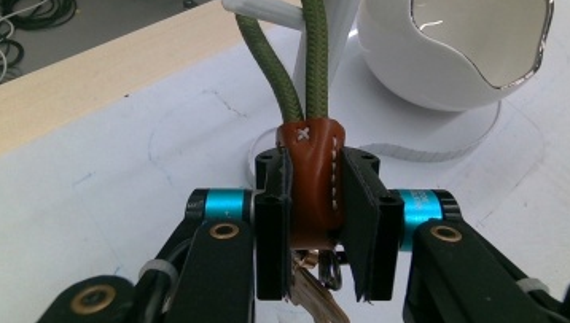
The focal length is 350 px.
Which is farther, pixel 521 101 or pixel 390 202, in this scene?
pixel 521 101

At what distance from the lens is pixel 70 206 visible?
22.0 cm

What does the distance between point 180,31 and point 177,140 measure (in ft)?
0.441

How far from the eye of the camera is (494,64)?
0.274m

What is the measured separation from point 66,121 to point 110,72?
58mm

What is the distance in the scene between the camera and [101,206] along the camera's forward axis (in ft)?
0.730

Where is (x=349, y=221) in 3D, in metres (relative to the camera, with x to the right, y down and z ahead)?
(0.017, 0.016, 0.094)

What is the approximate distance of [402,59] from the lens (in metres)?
0.229

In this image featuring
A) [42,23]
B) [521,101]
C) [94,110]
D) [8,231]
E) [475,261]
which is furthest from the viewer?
[42,23]

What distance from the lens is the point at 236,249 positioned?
6.5 cm

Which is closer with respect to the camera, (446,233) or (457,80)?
(446,233)

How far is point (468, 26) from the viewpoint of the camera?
0.940ft

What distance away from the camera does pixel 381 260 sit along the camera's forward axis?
7.9 cm

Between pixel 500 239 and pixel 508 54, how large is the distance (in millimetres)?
140

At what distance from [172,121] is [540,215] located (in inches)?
11.42

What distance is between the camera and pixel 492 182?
27.5 cm

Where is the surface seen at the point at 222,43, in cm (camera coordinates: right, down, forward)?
(-5.9, -11.1, 32.4)

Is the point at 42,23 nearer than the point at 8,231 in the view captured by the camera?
No

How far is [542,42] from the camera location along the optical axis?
0.250 metres

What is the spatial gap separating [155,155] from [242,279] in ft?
0.680

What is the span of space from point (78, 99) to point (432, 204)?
0.287 meters

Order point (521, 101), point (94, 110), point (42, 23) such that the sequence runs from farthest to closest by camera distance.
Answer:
point (42, 23) > point (521, 101) > point (94, 110)

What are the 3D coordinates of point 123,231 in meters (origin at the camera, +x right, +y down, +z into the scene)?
(-0.103, 0.044, 0.217)
